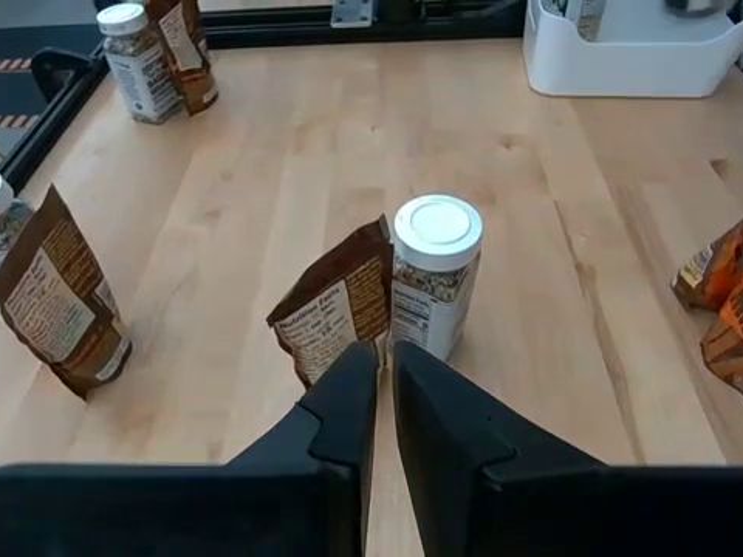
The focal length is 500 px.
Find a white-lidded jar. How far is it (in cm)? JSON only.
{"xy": [438, 226], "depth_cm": 25.1}
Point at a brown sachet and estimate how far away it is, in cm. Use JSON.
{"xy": [332, 311], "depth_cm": 23.9}
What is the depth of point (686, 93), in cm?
49.0
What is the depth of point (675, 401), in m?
0.293
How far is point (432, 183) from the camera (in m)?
0.436
